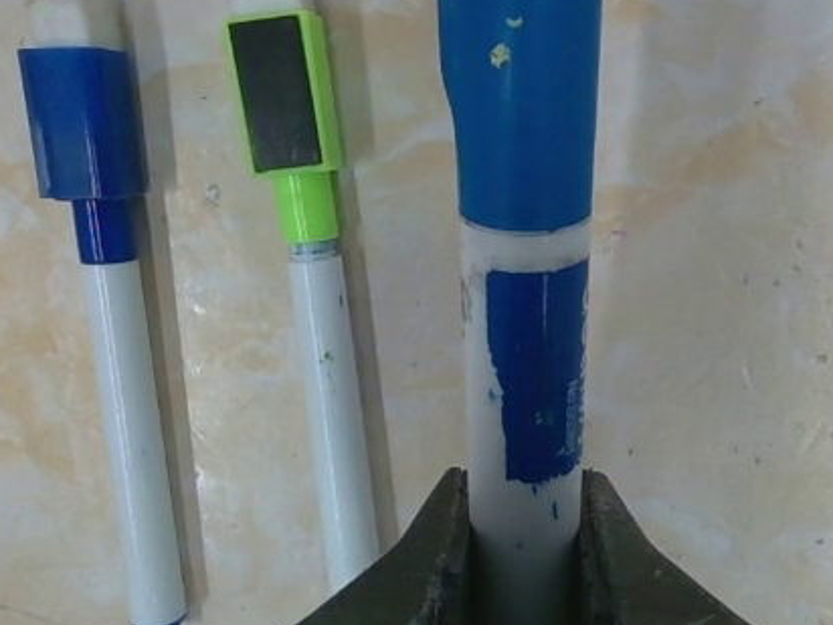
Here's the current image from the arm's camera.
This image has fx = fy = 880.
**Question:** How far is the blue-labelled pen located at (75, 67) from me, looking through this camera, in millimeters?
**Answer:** 131 millimeters.

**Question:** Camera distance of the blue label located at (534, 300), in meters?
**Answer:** 0.095 meters.

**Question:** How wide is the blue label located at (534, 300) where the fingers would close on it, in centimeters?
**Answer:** 1.1 centimeters.

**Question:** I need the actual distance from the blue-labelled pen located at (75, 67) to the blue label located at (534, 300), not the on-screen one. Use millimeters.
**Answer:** 87 millimeters.

